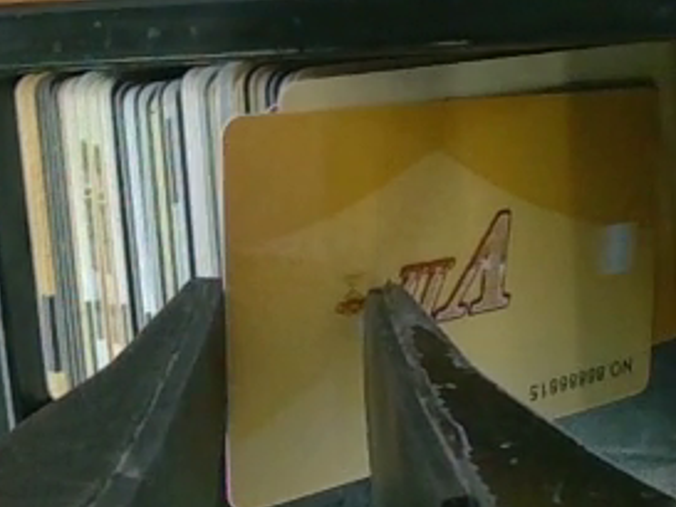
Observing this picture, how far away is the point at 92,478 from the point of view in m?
0.079

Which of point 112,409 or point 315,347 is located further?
point 315,347

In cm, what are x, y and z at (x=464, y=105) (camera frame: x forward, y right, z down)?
(14.0, 1.6, -2.0)

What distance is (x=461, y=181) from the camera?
14.2 cm

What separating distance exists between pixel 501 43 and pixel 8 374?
0.299 feet

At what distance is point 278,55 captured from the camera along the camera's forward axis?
14.2 centimetres

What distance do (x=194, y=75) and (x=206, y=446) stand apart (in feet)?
0.186

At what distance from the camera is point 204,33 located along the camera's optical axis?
0.143 metres

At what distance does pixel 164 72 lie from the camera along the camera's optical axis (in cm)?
15.0

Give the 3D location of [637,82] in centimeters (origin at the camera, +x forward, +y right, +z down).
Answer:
(14.5, 4.0, -2.3)

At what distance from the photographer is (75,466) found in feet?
0.268

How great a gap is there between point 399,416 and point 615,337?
0.067 metres

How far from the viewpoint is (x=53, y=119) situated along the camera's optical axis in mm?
155

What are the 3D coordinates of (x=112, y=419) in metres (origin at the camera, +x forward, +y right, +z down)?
(0.093, -0.019, 0.014)

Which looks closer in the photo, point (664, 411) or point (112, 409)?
point (112, 409)

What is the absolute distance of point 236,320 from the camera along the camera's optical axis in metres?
0.137

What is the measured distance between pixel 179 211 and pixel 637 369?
0.070 metres

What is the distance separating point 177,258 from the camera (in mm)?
154

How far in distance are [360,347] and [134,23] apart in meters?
0.054

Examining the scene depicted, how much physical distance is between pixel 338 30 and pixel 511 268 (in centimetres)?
4.0
